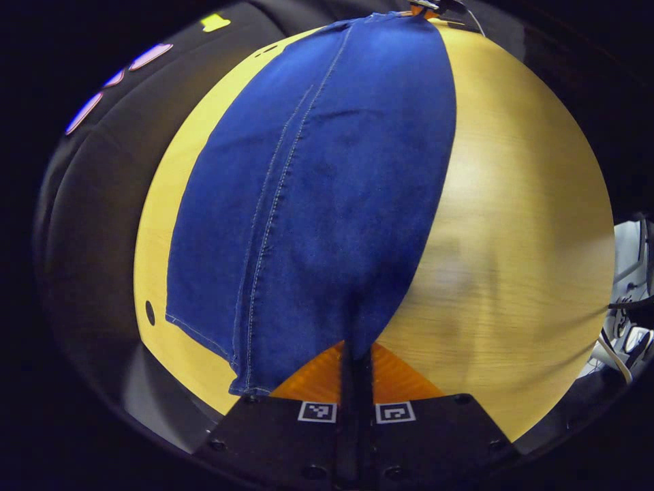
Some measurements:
what's the real distance the bare pale wooden table at (522, 225) to the spot at pixel (335, 158)
Answer in mm. ~161 mm.
Report the depth value at the spot at pixel (332, 217). Answer in mm. ~163 mm.
How far away does the bare pale wooden table at (522, 225) sit from the point where this was shot, in mm? ~108 mm.
Of the spot at pixel (301, 146) and the spot at pixel (375, 344), which sits deeper in the scene? The spot at pixel (301, 146).
What's the distance to the spot at pixel (283, 241) from the camera position, in mm? ~178 mm.
How far is it from the spot at pixel (301, 146) over to the spot at pixel (366, 144), in mm? ~65 mm.
Estimate how far the spot at pixel (332, 217) lies from the spot at pixel (375, 344) in the physical scene. Answer in mm. ~108 mm.
